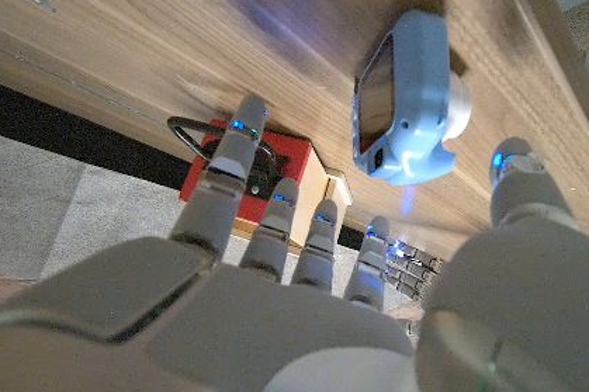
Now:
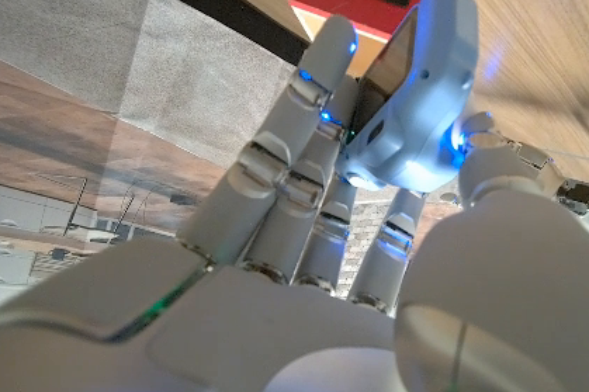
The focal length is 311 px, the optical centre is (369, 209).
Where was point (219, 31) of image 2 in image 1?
[153, 190]
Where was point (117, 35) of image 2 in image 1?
[46, 209]
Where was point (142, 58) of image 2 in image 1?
[71, 224]
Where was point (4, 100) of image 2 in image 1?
out of view
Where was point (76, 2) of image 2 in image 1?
[7, 186]
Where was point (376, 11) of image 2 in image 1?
[250, 206]
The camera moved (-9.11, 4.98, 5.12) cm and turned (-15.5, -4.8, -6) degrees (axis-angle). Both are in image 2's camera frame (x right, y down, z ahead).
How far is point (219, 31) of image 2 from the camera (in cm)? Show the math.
Same point in image 1: (153, 190)
Lens distortion: small, but non-square pixels can throw off triangulation
Depth by eye ≈ 54.7 cm
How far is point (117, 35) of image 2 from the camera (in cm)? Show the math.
Same point in image 1: (46, 209)
Lens distortion: small, but non-square pixels can throw off triangulation
Depth by eye ≈ 47.6 cm
